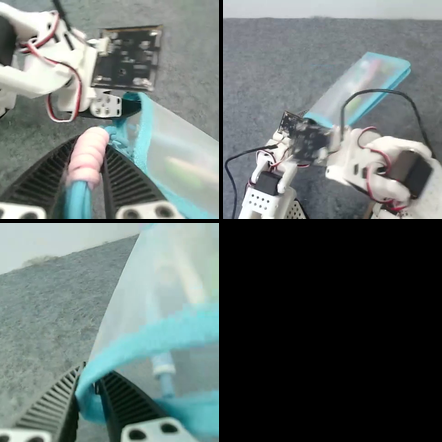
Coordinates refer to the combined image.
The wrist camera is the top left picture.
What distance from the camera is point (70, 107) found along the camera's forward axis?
188 mm

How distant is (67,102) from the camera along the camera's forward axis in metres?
0.189

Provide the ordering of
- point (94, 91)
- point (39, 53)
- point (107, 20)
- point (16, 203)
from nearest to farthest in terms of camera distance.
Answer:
1. point (16, 203)
2. point (39, 53)
3. point (94, 91)
4. point (107, 20)

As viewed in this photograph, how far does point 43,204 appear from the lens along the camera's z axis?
0.077 meters

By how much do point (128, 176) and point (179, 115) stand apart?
12.52 inches

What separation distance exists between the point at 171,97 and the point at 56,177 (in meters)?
0.333

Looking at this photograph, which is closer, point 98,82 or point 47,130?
point 98,82

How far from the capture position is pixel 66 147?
11.7cm

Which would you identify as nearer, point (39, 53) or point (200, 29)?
point (39, 53)

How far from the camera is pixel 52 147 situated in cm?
30.0

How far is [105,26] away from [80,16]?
0.048 meters

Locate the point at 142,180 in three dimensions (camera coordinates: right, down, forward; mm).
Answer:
(15, 31, 91)

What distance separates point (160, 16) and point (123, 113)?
11.20 inches

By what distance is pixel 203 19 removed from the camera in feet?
1.526

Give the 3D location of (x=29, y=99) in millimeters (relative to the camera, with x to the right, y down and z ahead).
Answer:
(-119, -15, 303)

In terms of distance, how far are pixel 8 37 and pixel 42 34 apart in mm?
25

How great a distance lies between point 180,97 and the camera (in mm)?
398

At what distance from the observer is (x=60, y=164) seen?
10.3 cm

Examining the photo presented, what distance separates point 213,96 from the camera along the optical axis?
428mm

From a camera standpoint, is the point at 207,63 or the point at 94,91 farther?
the point at 207,63

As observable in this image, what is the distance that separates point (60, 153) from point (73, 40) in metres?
0.100

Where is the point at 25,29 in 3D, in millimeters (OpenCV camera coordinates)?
(-65, -62, 157)

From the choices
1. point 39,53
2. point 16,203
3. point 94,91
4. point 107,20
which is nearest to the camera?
point 16,203
